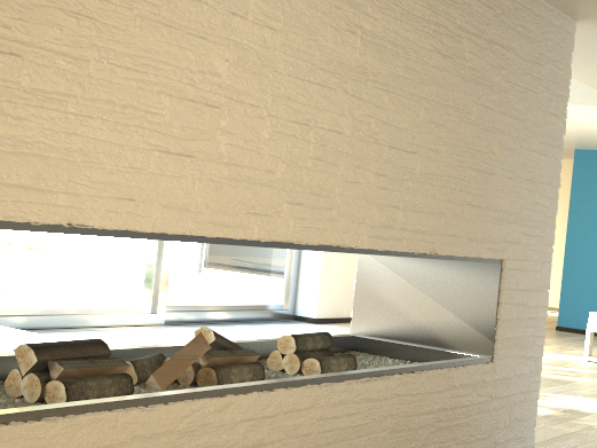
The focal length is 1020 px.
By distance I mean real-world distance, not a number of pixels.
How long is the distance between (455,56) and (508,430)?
1600 millimetres

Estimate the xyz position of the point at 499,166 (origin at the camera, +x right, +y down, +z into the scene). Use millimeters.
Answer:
(773, -221, 3876)

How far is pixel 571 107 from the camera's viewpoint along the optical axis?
8.66 m

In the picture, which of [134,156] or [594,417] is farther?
[594,417]

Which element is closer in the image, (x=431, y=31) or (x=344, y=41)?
(x=344, y=41)

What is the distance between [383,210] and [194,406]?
0.98 m

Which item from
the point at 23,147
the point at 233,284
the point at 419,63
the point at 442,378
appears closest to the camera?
the point at 23,147

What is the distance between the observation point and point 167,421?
2.49 metres

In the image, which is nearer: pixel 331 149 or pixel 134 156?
pixel 134 156

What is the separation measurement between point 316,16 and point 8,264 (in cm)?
493

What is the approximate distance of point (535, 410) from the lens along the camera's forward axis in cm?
438

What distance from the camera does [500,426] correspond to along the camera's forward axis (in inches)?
161

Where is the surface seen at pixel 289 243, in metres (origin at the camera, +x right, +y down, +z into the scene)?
(-0.02, 0.05, 2.85)

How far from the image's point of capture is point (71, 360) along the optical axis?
8.80 ft

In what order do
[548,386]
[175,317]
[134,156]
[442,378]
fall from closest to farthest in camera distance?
[134,156], [442,378], [548,386], [175,317]

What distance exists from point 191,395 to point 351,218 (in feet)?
2.61

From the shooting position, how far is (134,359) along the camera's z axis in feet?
10.8

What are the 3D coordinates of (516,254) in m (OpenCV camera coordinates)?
(0.88, 0.13, 4.07)

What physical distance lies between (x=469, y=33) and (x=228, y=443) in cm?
174

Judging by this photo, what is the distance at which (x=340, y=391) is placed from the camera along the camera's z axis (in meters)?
3.10

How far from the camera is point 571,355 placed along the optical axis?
923cm

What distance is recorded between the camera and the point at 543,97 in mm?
4173

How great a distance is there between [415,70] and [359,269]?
1.29 metres
